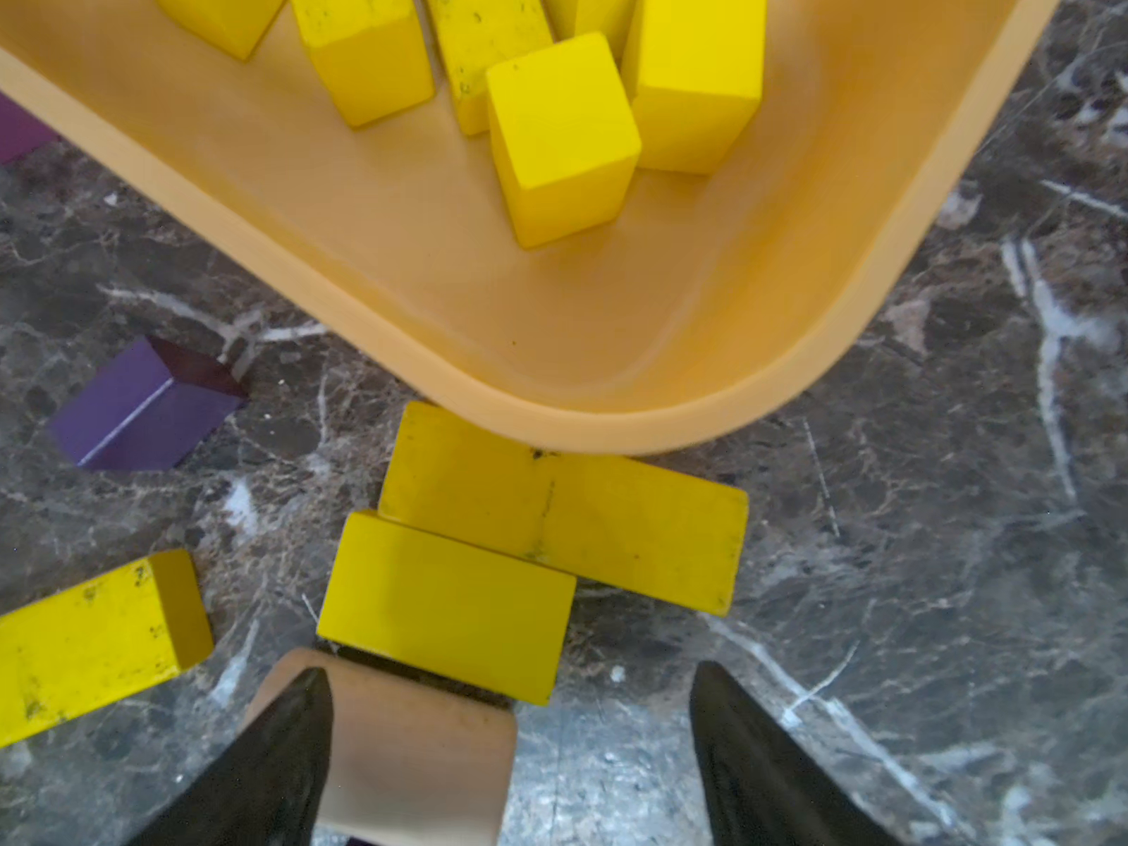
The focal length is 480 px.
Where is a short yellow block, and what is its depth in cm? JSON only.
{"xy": [444, 608], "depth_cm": 11.8}
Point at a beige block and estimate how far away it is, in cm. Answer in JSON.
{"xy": [415, 747], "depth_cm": 10.4}
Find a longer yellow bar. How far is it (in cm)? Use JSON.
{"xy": [635, 535], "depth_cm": 11.8}
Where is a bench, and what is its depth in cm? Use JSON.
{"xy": [935, 586], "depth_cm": 12.8}
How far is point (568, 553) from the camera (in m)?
0.12
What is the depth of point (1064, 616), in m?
0.13
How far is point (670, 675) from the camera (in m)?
0.13
